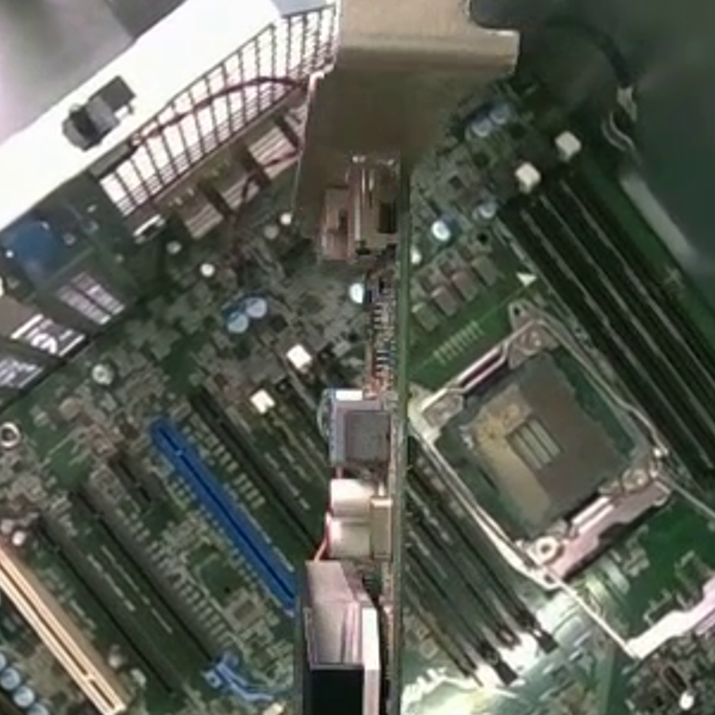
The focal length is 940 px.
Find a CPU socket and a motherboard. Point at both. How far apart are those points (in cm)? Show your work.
CPU socket: at (546, 454), depth ≈ 38.2 cm
Motherboard: at (630, 544), depth ≈ 38.5 cm
Gap across the image ≈ 5.1 cm
Depth gap = 38.5 - 38.2 = 0.3 cm
Distance = sqrt(gap across the image^2 + depth gap^2) = sqrt(5.1^2 + 0.3^2) = 5.1 cm
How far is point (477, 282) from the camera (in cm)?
37.9
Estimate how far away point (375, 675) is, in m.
0.131
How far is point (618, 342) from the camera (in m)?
0.381
